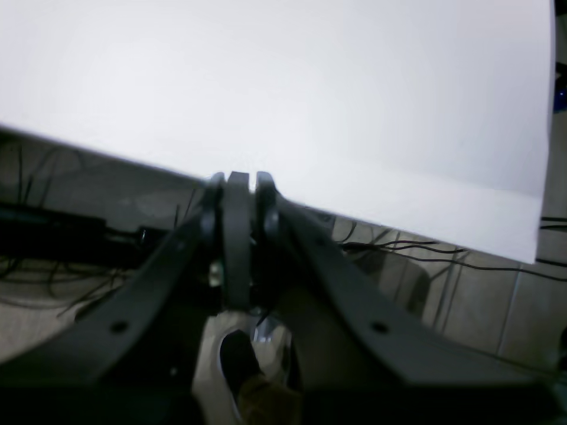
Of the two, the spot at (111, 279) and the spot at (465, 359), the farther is the spot at (111, 279).
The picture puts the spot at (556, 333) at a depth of 174.4 centimetres.
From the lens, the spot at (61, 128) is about 13.0 centimetres away.
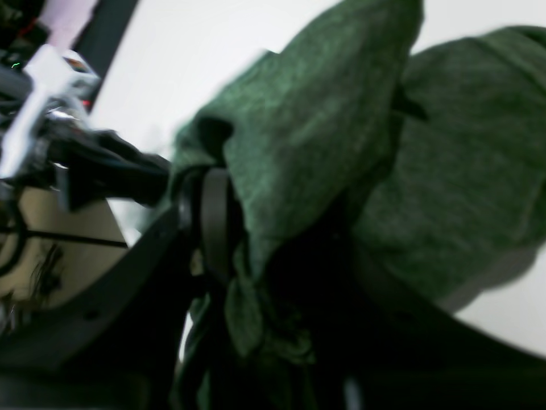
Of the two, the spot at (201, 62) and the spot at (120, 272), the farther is the spot at (201, 62).
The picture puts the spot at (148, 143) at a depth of 37.4 centimetres.
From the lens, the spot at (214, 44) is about 32.1 centimetres away.
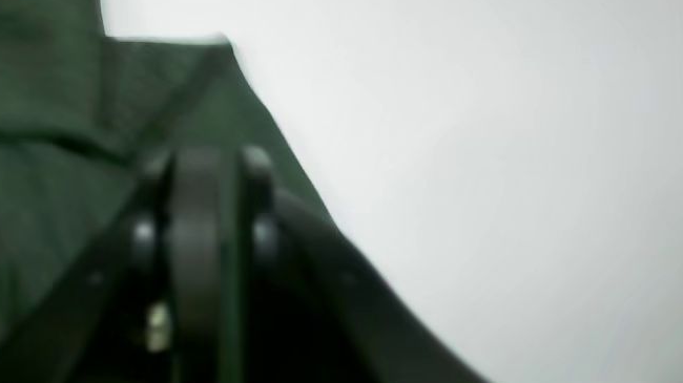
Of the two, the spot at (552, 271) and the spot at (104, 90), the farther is the spot at (552, 271).
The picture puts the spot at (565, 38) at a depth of 24.5 centimetres.
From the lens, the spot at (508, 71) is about 23.8 centimetres away.
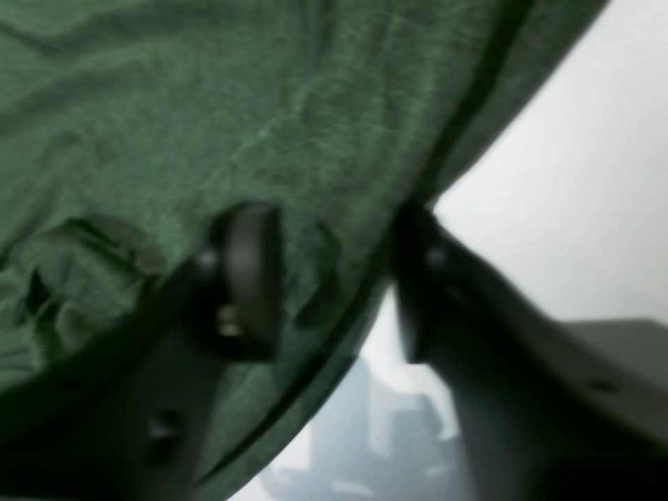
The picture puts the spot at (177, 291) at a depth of 8.2 centimetres.
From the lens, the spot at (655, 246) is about 10.0 centimetres away.
